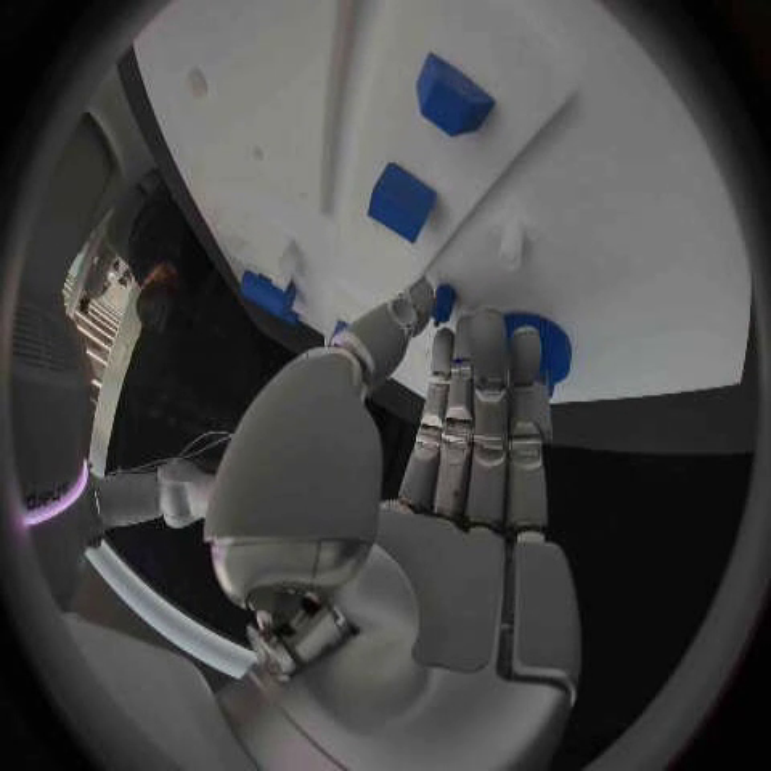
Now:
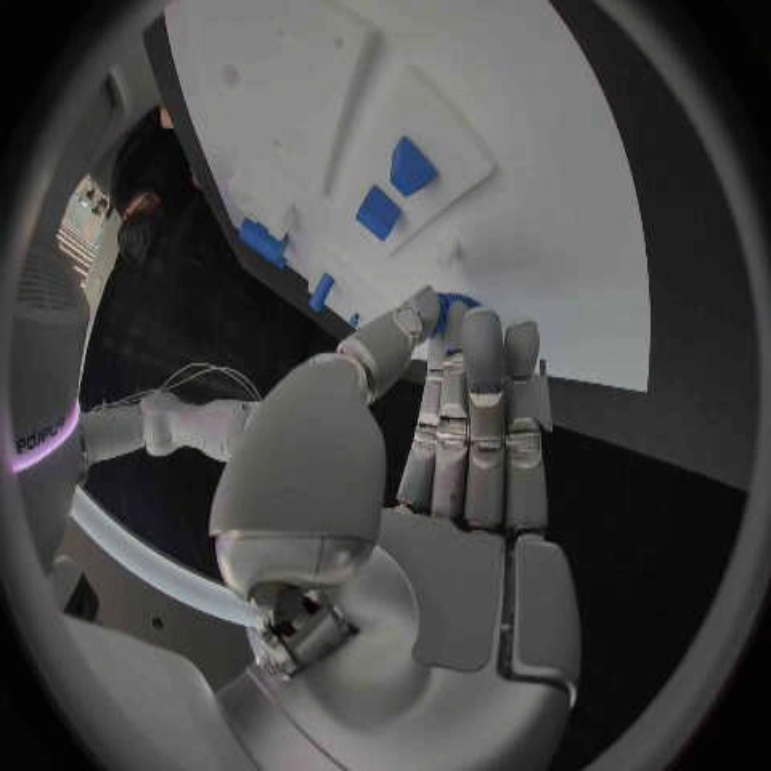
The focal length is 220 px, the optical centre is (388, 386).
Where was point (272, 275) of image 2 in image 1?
[289, 337]
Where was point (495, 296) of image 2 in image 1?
[572, 304]
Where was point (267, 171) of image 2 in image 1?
[255, 200]
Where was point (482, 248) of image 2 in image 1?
[558, 231]
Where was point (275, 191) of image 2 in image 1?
[269, 226]
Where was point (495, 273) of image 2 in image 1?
[575, 268]
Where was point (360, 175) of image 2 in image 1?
[367, 158]
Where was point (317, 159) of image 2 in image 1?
[308, 155]
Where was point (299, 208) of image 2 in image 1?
[300, 243]
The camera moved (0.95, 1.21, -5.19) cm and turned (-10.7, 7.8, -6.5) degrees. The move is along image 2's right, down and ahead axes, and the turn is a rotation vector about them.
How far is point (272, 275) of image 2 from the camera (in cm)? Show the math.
Match in image 1: (289, 337)
Lens distortion: too large to triangulate
Depth ~ 48.4 cm
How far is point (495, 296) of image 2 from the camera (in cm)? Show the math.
Match in image 1: (572, 304)
Lens distortion: too large to triangulate
Depth ~ 14.4 cm
